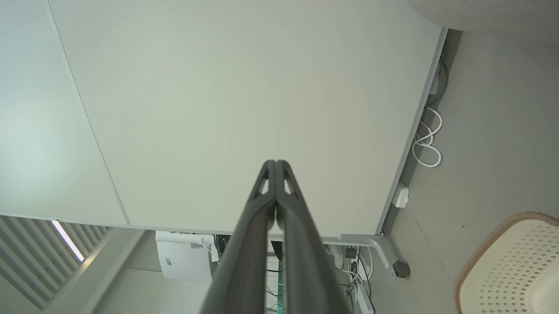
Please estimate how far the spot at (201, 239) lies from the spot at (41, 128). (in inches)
36.5 in
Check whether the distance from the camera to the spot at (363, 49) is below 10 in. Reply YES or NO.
NO
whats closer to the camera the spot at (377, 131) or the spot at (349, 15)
The spot at (349, 15)
